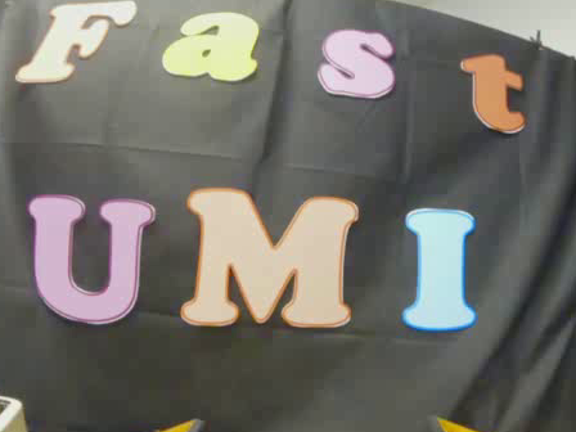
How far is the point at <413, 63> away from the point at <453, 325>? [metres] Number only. 0.759
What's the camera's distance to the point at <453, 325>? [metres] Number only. 0.846
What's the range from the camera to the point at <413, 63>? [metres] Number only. 1.008
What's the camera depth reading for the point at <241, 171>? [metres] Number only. 0.913
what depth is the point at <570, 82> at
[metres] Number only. 0.975
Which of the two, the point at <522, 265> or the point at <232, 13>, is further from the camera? point at <232, 13>
